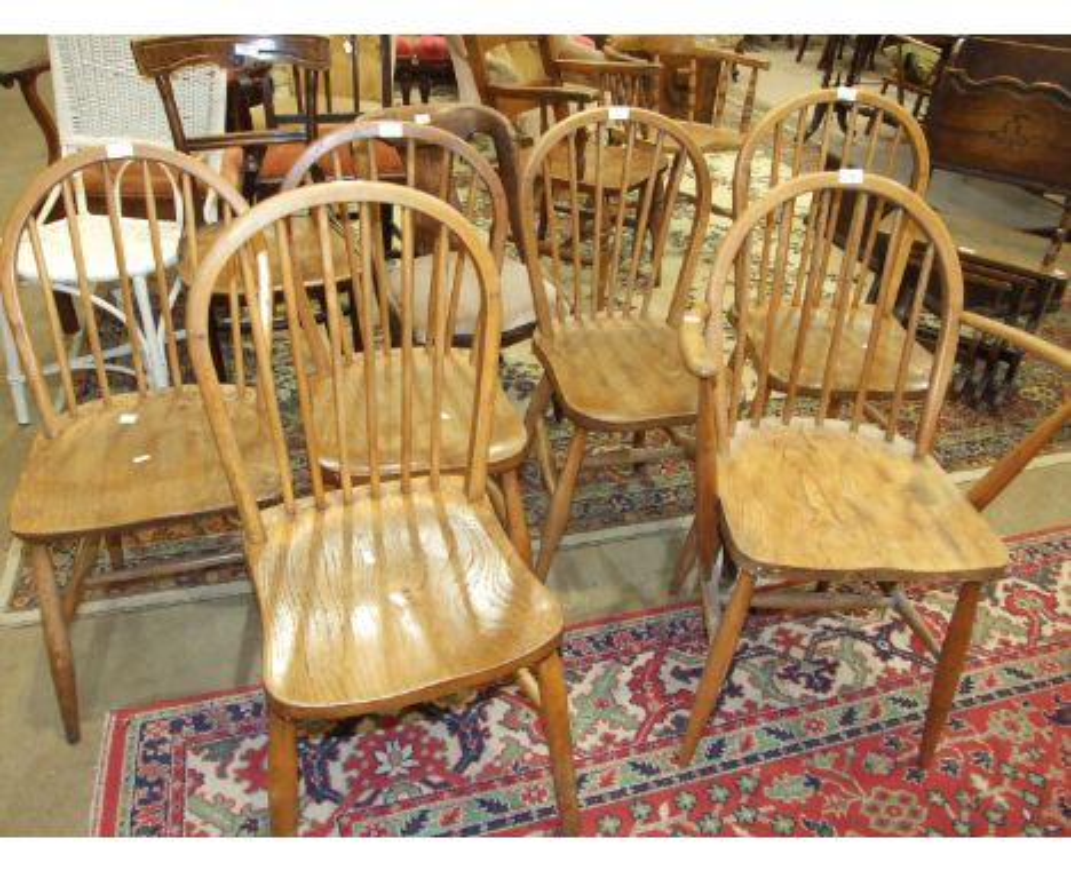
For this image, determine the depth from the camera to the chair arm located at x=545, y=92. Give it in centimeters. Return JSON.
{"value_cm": 301.4}
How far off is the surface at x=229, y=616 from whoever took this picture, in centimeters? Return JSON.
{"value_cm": 229.1}
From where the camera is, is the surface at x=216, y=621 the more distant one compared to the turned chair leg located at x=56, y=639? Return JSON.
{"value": true}
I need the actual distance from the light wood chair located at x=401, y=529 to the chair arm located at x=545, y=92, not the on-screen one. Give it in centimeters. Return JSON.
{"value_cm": 155.6}
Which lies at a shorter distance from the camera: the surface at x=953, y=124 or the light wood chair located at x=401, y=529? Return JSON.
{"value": "light wood chair located at x=401, y=529"}
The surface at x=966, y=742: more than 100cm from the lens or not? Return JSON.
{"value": true}
